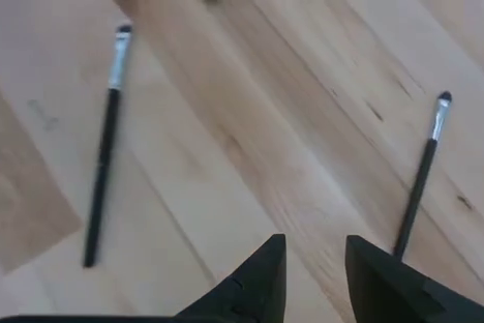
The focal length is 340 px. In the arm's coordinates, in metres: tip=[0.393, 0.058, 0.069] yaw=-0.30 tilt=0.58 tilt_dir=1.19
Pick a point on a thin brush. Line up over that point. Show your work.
Thin brush: pixel (420, 176)
Spot straight below the gripper: (294, 252)
Error right in the picture ≈ 0.077 m
Error up in the picture ≈ 0.046 m
Picture right, in the arm's axes = (cos(yaw), sin(yaw)) = (cos(-0.30), sin(-0.30)) = (0.955, -0.296)
Picture up, in the arm's axes = (-sin(yaw), cos(yaw)) = (0.296, 0.955)
Move = error right × picture right + error up × picture up = 0.077 × (0.955, -0.296) + 0.046 × (0.296, 0.955) = (0.087, 0.021) m
New position = tip + move = (0.393, 0.058) + (0.087, 0.021) = (0.480, 0.079) m
Distance to move = √(0.087² + 0.021²) = 0.089 m
Lined up to begin with (within 0.02 m)? 0.089 ≥ 0.02, so no
